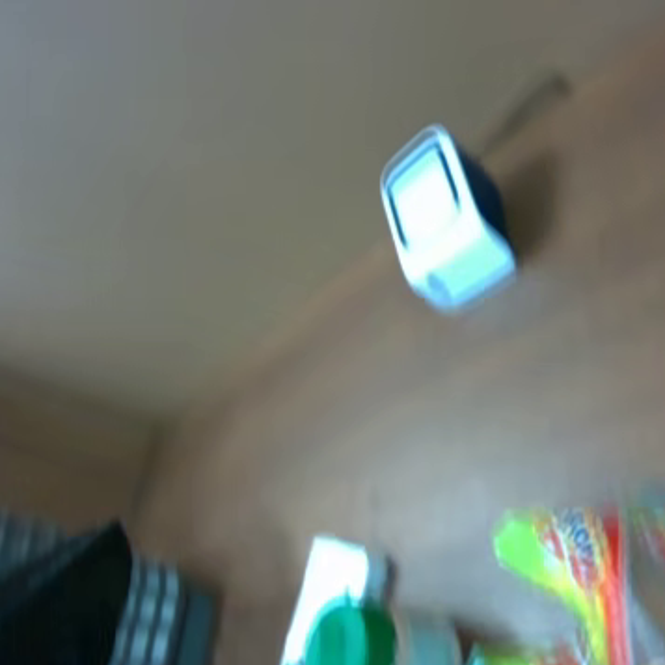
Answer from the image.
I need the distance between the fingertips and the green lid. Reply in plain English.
The gap between the jaw tips and the green lid is about 29.4 cm.
